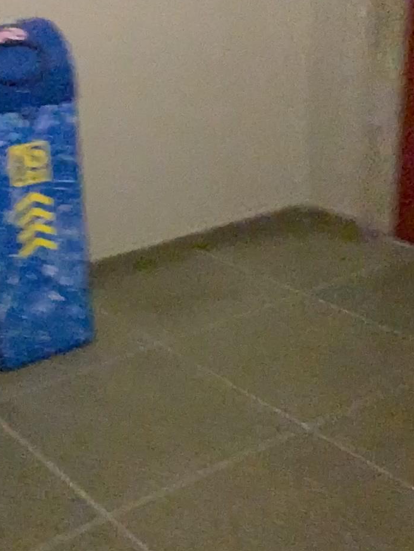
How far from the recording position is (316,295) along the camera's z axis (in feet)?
11.8

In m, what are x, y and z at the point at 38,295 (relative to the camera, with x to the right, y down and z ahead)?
(-0.56, 0.06, 3.14)

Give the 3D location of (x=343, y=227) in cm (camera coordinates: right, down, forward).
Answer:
(60, -21, 427)

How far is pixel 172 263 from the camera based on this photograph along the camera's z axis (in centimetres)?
392

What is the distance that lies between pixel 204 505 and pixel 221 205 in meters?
1.91

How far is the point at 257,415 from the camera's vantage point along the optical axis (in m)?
2.79

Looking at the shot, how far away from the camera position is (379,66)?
4.07 metres

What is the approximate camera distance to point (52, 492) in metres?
2.45

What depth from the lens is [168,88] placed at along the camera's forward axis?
3.79 m

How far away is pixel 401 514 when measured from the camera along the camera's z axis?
2.34 metres

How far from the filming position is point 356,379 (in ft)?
9.76

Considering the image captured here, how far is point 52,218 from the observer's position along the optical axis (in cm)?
309

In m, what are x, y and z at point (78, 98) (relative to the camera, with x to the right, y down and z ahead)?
(-0.49, -0.67, 3.60)
